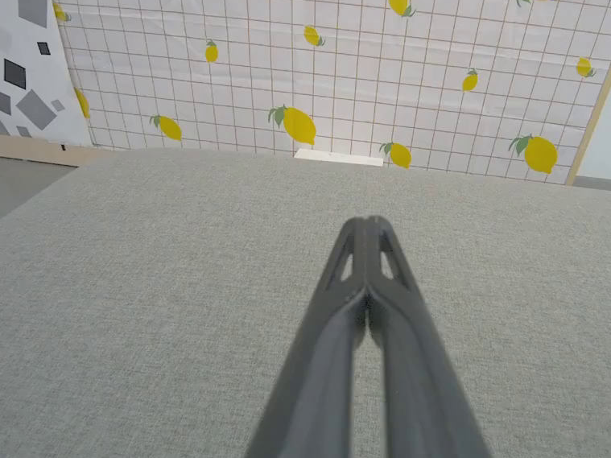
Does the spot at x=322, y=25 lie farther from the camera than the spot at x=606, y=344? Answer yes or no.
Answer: Yes
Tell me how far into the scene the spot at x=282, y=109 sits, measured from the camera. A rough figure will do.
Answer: 95 centimetres
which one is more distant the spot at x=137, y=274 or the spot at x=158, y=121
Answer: The spot at x=158, y=121
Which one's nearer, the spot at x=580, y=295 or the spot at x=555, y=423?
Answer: The spot at x=555, y=423
